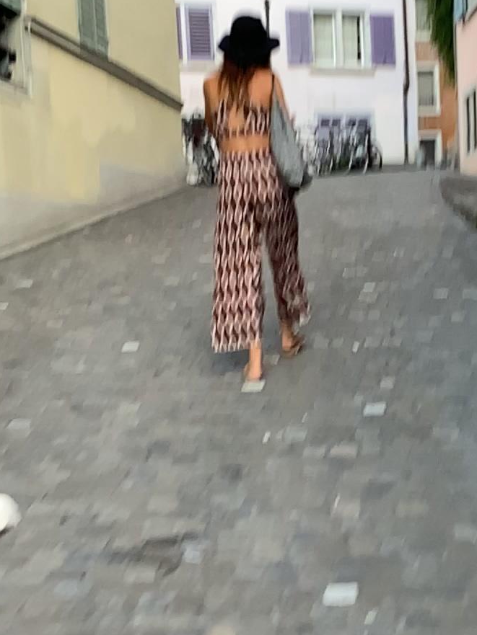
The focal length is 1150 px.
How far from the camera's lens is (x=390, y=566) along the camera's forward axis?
3.29m

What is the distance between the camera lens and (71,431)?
4.54 metres

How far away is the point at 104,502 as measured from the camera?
382 cm

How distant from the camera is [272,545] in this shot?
3.45 m

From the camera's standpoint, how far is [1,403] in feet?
16.1
